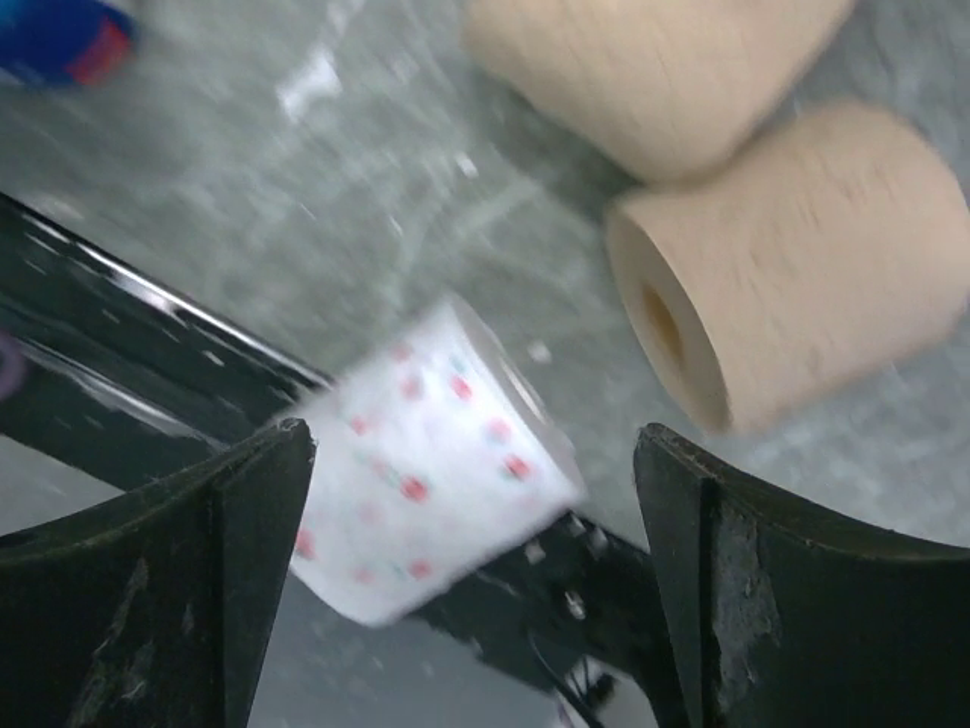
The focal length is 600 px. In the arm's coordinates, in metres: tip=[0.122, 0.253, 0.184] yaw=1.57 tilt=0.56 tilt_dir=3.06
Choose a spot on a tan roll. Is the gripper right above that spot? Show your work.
Tan roll: at (776, 281)
Spot straight below the gripper: (473, 284)
Gap right in the picture: about 0.110 m
Gap up in the picture: about 0.022 m
Picture right, in the arm's axes = (cos(yaw), sin(yaw)) = (cos(1.57), sin(1.57)) = (0.001, 1.000)
Picture up, in the arm's axes = (-sin(yaw), cos(yaw)) = (-1.000, 0.001)
Move = gap right * picture right + gap up * picture up = 0.110 * (0.001, 1.000) + 0.022 * (-1.000, 0.001) = (-0.022, 0.110) m
New position = tip + move = (0.122, 0.253) + (-0.022, 0.110) = (0.100, 0.363) m
Distance to move = sqrt((-0.022)^2 + 0.110^2) = 0.112 m
Lined up (within 0.02 m)? 0.112 >= 0.02, so no
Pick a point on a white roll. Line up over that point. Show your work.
White roll: at (443, 466)
Spot straight below the gripper: (473, 284)
Gap right in the picture: about -0.014 m
Gap up in the picture: about -0.053 m
Picture right, in the arm's axes = (cos(yaw), sin(yaw)) = (cos(1.57), sin(1.57)) = (0.001, 1.000)
Picture up, in the arm's axes = (-sin(yaw), cos(yaw)) = (-1.000, 0.001)
Move = gap right * picture right + gap up * picture up = -0.014 * (0.001, 1.000) + (-0.053) * (-1.000, 0.001) = (0.053, -0.014) m
New position = tip + move = (0.122, 0.253) + (0.053, -0.014) = (0.175, 0.239) m
Distance to move = sqrt(0.053^2 + (-0.014)^2) = 0.055 m
Lined up before moving (within 0.02 m)? 0.055 >= 0.02, so no
